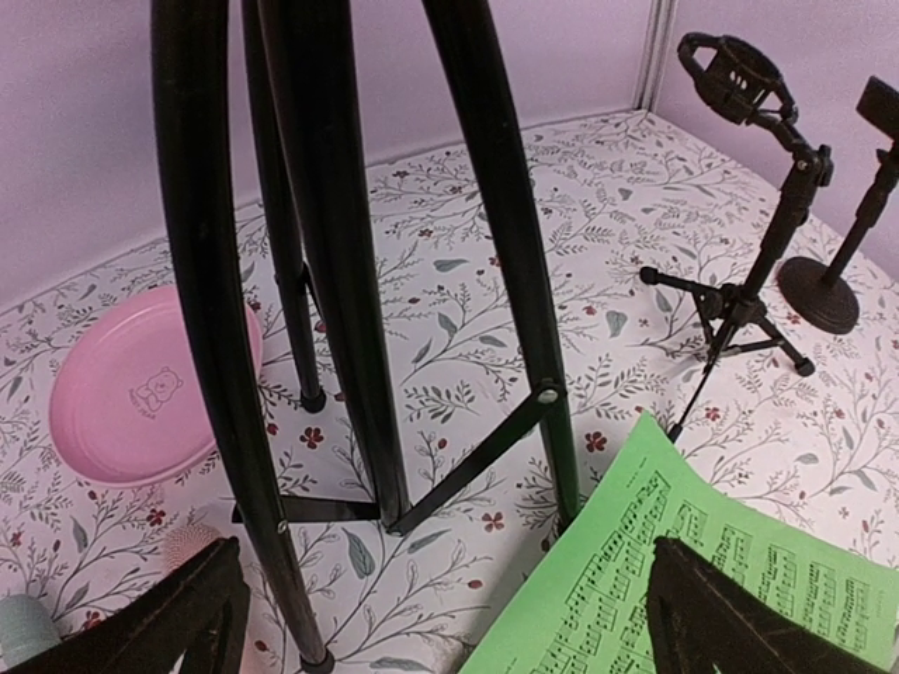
**Find the gripper displacement, left-right and up-down in the camera view, that aligns it with the thin tripod leg at pixel x=464, y=28. Give it in cm. Return JSON. Count right and down as positive.**
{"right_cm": 0.3, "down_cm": -10.6}

**Which one's closer to my fingers, the pink plate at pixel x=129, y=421 or the green paper music sheet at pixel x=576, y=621? Return JSON.**
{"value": "green paper music sheet"}

**Should the end effector go left or right so it's aligned with the small microphone tripod at pixel x=738, y=80? Return JSON.**
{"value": "right"}

**camera image wise should i go up or down to be aiming at the small microphone tripod at pixel x=738, y=80
Return JSON.**
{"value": "up"}

**Forward gap along the gripper's axis between gripper tips and the thin tripod leg at pixel x=464, y=28? Give it in cm. Return JSON.**
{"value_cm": 3.7}

